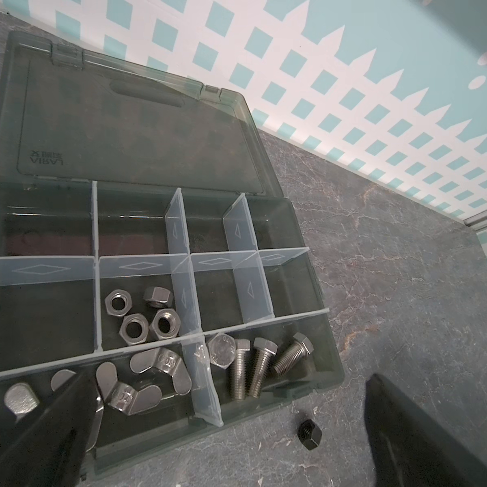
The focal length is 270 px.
Should someone behind the camera, looking the same way, grab the lid with their right or left hand to avoid reaching across their body?
Answer:
left
A crop window is centered on the lid. To re-center it on the black nut at (x=309, y=433), which way should it slide, right or left?
Answer:
right
When shrinking the frame from the left edge only, which survives the crop longest, the hex nut at (x=117, y=295) or the black nut at (x=309, y=433)?
Answer:
the black nut
If this photo were cropped to just its right half, would most of the hex nut at (x=117, y=295) survive the crop?
Answer:
no
